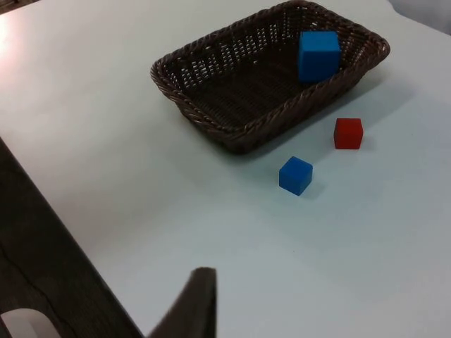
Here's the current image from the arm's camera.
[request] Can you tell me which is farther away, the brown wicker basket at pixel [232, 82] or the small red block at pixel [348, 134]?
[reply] brown wicker basket
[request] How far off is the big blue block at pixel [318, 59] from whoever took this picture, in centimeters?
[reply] 58.8
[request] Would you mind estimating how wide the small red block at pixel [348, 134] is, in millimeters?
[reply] 34
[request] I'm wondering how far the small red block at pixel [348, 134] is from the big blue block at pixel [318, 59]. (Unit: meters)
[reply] 0.124
